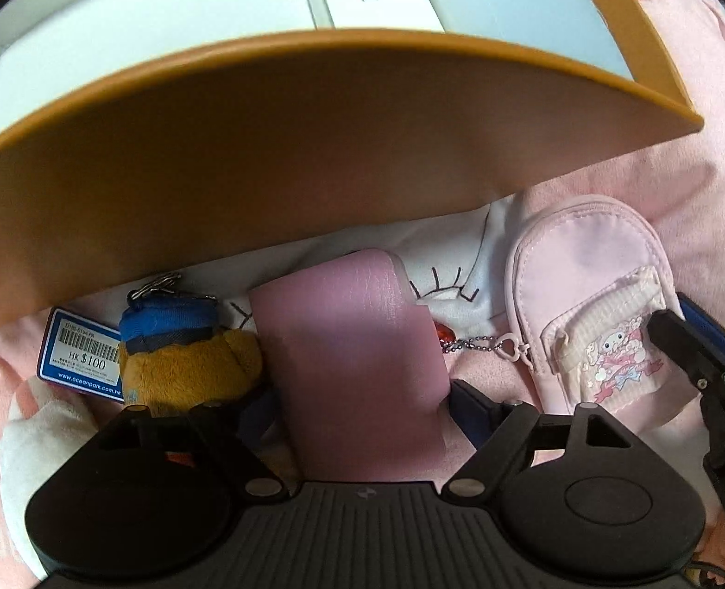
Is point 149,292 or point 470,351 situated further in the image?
point 470,351

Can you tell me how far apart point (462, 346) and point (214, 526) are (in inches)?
5.51

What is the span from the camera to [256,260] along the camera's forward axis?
0.133 meters

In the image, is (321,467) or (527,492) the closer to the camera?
(527,492)

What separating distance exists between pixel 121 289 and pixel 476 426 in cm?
14.5

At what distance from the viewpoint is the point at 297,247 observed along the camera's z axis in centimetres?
13.6

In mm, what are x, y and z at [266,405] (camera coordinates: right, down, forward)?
(-35, 40, 117)

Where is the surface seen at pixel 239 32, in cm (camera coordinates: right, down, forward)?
(-5.9, -12.7, 12.3)

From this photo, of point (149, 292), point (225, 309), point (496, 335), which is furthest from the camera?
point (496, 335)

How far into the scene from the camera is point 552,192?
0.469 ft

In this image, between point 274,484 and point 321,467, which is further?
point 321,467

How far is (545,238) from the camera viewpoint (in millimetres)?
138

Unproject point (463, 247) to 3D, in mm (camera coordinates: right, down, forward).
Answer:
(47, -22, 157)

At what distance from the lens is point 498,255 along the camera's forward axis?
0.161 meters

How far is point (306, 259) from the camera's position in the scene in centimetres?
13.8

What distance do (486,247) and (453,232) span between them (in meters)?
0.020

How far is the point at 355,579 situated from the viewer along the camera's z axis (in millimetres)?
38

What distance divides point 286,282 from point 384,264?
0.038 meters

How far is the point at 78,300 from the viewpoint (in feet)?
0.362

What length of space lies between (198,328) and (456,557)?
0.107 meters

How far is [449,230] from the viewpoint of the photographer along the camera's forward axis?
6.02 inches

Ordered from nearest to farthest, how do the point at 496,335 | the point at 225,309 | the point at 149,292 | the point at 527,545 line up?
the point at 527,545, the point at 149,292, the point at 225,309, the point at 496,335

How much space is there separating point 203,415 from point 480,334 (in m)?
0.130
